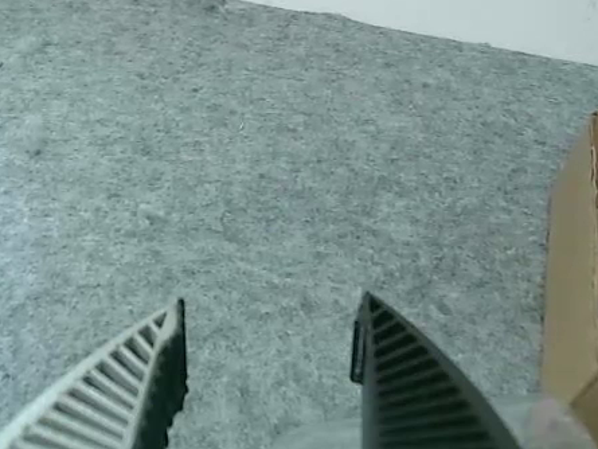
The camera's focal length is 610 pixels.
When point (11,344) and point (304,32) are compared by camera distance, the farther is point (304,32).
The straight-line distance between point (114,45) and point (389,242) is 24.0 centimetres.
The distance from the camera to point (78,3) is 44.3 centimetres.
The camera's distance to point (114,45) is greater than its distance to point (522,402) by 17.8 centimetres.
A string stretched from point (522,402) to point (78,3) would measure 39.9 centimetres.
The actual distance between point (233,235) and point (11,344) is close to 10.7 centimetres.
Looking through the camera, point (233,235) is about 28.9 centimetres away.
